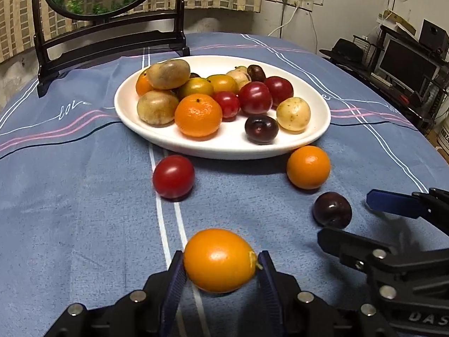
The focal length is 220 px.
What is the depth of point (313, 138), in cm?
17.3
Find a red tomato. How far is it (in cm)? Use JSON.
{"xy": [174, 174], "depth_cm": 14.7}
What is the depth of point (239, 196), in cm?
16.8
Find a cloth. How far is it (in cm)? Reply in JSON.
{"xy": [41, 230], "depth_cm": 13.0}
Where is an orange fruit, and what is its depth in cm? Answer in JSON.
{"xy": [198, 117], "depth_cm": 18.2}
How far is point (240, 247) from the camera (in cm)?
10.7
